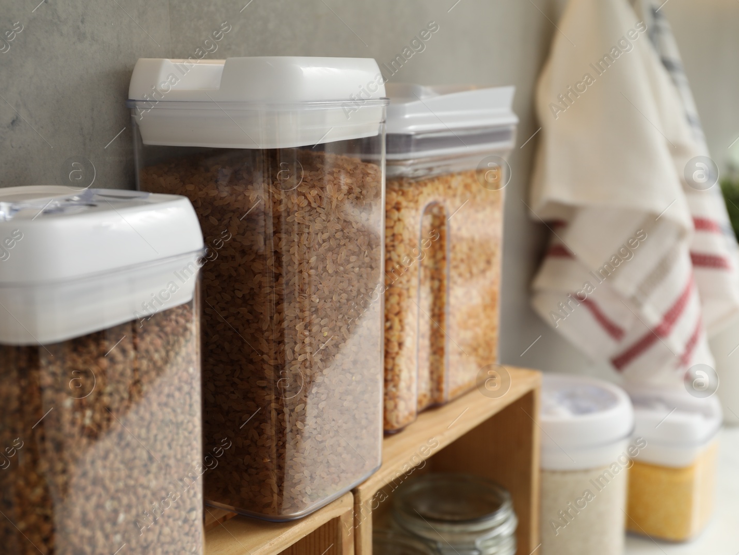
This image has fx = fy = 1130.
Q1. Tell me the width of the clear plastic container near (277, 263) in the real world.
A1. About 8.8 cm across.

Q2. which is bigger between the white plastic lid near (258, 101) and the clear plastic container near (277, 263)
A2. That's the clear plastic container.

